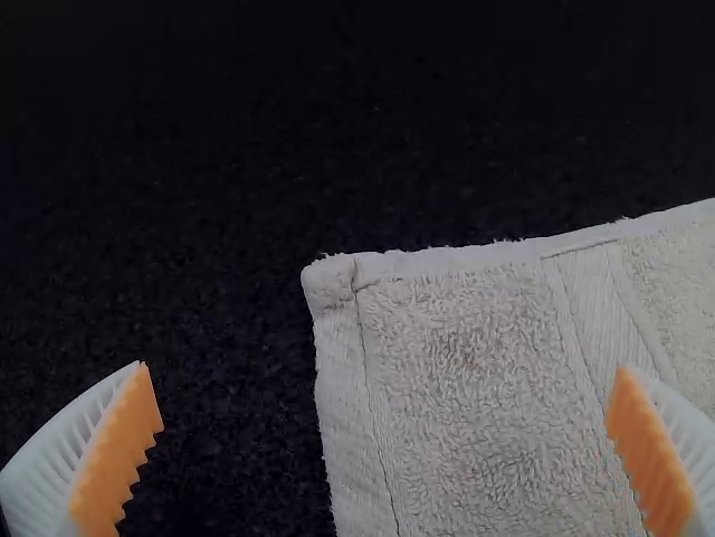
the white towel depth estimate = 13.7 cm
